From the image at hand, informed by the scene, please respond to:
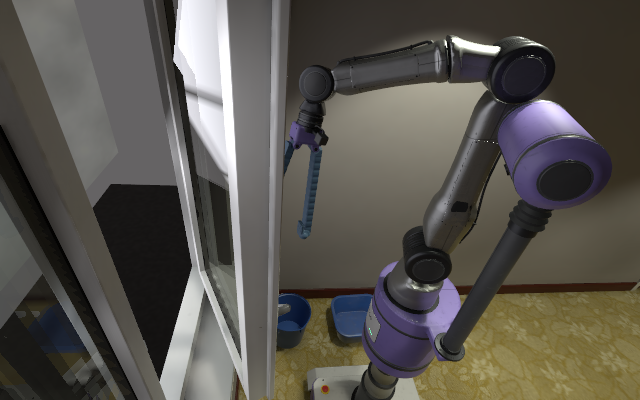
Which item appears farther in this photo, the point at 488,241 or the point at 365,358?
the point at 488,241

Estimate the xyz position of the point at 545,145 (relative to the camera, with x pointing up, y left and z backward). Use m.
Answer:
(0.085, -0.353, -0.503)

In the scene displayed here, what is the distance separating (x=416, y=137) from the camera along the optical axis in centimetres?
174.0

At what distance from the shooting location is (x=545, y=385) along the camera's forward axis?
2079 mm

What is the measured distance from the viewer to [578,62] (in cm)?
159.1

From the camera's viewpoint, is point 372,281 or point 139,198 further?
point 139,198

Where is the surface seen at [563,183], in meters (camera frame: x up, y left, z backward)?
(0.026, -0.384, -0.507)

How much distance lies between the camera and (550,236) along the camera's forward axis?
91.97 inches

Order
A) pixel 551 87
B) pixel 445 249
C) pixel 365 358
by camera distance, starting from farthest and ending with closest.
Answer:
pixel 365 358 > pixel 551 87 > pixel 445 249

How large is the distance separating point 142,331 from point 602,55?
3.049 m

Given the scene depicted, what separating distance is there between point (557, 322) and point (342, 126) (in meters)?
2.338

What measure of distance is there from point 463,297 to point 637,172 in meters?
1.411

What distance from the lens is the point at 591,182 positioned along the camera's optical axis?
49.7 cm

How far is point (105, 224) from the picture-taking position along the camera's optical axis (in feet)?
9.435

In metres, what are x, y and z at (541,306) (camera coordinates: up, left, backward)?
(-0.865, -1.799, -2.609)

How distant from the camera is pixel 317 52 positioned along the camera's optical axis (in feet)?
4.708

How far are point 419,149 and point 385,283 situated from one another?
92.1 cm

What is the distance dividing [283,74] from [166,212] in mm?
3029

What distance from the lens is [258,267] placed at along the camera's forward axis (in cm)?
65.2

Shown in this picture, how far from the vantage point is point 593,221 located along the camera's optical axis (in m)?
2.291

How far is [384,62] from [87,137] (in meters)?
3.741

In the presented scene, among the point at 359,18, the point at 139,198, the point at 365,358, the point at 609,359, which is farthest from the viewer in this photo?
the point at 139,198

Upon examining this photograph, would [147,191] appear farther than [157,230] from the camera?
Yes
